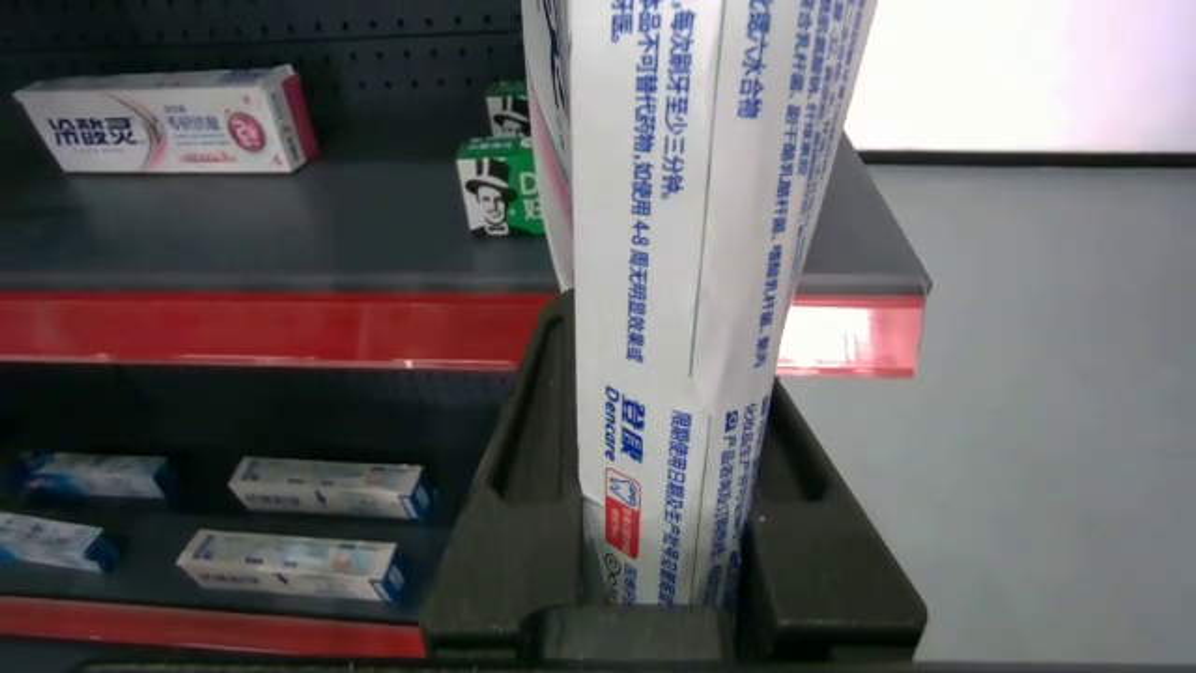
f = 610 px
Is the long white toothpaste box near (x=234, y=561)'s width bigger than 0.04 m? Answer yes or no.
yes

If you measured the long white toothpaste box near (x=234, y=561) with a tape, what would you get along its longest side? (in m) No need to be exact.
0.24 m

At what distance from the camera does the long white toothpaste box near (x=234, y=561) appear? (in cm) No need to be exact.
62 cm

